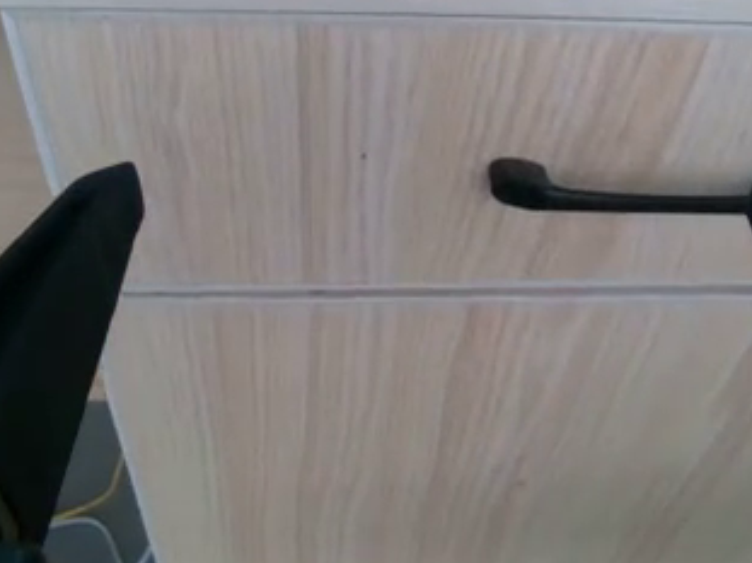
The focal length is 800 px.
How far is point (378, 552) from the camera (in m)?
0.50
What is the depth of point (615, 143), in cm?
28.6
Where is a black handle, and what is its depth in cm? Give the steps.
Location: (625, 199)
Edge pixels: (488, 178), (714, 214)
Span in pixels = sqrt((714 - 488)**2 + (214 - 178)**2) = 229 px
True span ~ 8.7 cm
Distance = focal length * true span / span in pixels = 800 * 8.7 / 229 = 30.4 cm
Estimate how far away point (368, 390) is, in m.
0.38
